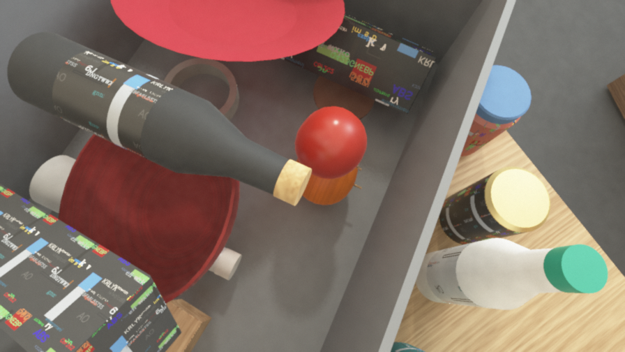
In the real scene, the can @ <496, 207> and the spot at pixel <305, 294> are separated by 0.228 meters, point to point.
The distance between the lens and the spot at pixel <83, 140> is 0.466 meters.
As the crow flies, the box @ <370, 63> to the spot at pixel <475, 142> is 0.157 meters.
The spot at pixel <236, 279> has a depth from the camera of 0.432 meters.
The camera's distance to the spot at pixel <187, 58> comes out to 0.509 meters.
